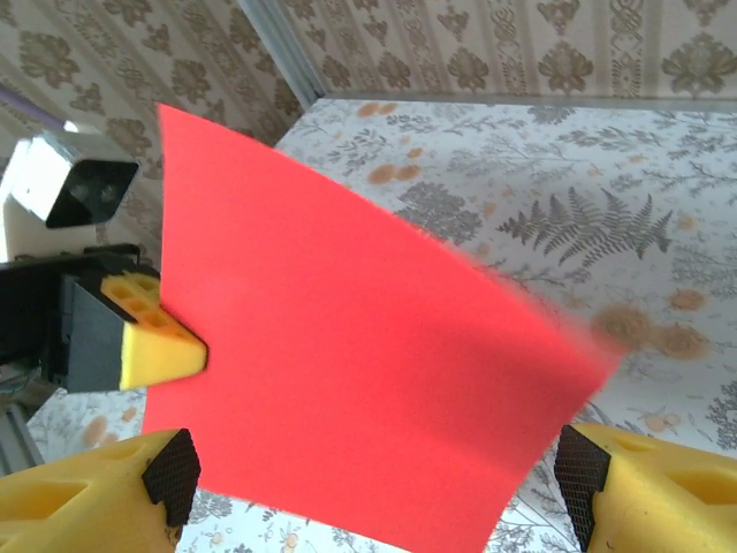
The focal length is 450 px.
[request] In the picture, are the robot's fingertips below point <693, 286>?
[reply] Yes.
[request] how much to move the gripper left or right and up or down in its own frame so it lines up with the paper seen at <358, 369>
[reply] Shift 0.6 centimetres to the left and 4.4 centimetres down.
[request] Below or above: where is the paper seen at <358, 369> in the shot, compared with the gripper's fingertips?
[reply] The paper seen at <358, 369> appears above the gripper's fingertips in the shot.
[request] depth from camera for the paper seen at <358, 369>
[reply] Maybe 19.0 centimetres.
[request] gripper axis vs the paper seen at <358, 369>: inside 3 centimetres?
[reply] no
